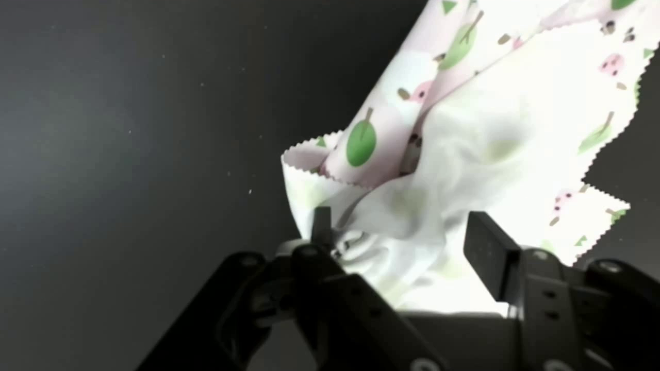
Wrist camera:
Let me know whether the towel located at (480, 144) is farther from the camera than 30 centimetres. (Y/N)
N
What distance separates the spot at pixel (386, 290) from the towel located at (480, 144) in cm?
7.1 centimetres
How far does the camera sit from the spot at pixel (427, 113) in cm?
15.2 centimetres
Range to the spot at pixel (614, 152) in cm?
17.6 centimetres
How far away does the spot at pixel (252, 111) sit from the point where this was shot in cm?
16.5 centimetres
How far is the spot at pixel (520, 197) from me, looking through this camera in cm?
16.0 centimetres
Measure the spot at pixel (131, 58) to the spot at pixel (427, 113), straight line. In cm, please.
12.2 centimetres
i need the depth for the spot at pixel (325, 60)
In cm, please.
15.6 centimetres
